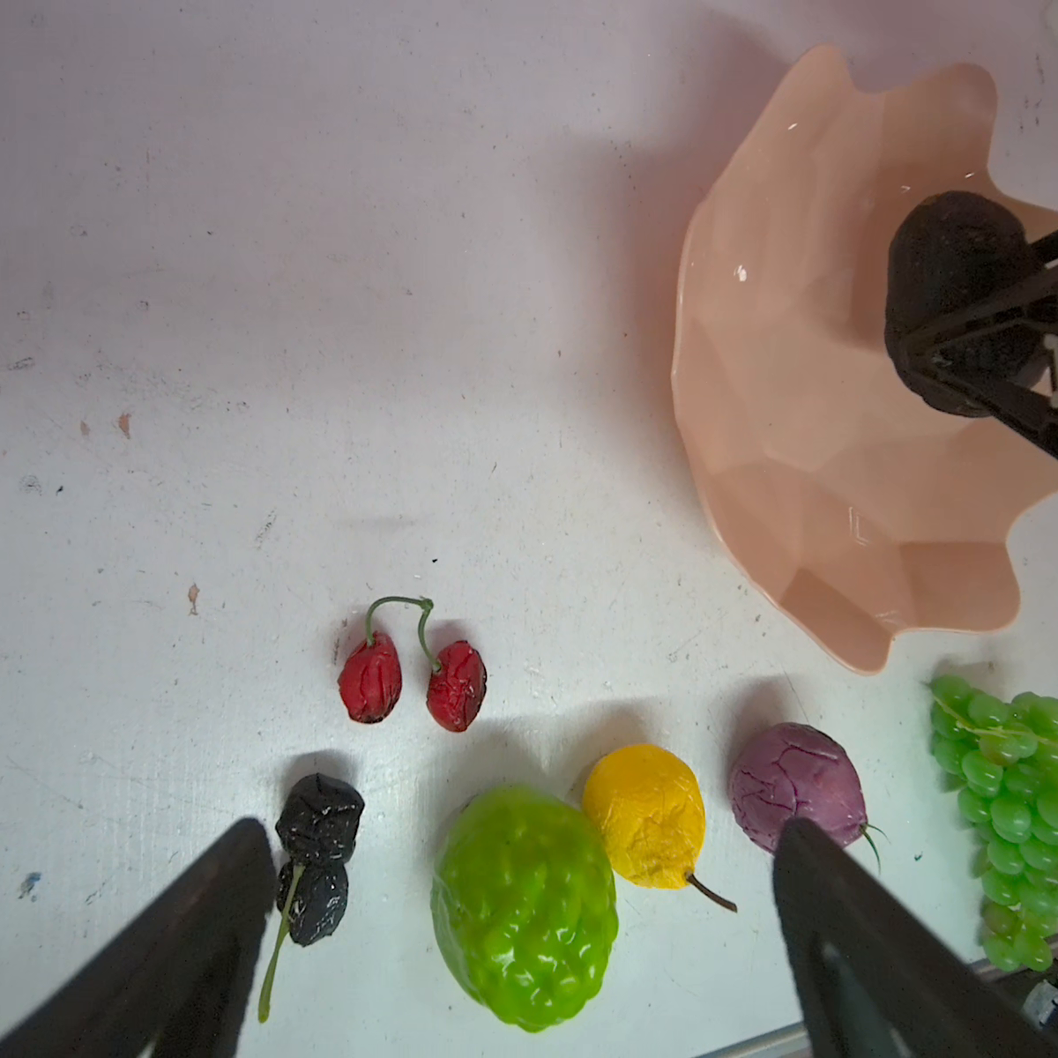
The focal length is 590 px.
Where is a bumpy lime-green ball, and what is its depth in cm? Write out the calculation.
Pixel: (525, 887)
Endpoints: (436, 872), (613, 942)
Span in the image = sqrt((613 - 436)**2 + (942 - 872)**2) = 190 px
True span ~ 7.0 cm
Depth = focal length * true span / span in the image = 590 * 7.0 / 190 = 21.7 cm
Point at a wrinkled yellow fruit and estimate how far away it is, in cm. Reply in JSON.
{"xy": [643, 802], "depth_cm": 25.0}
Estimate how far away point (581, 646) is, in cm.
28.3
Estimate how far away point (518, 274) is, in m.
0.264
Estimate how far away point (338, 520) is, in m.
0.242
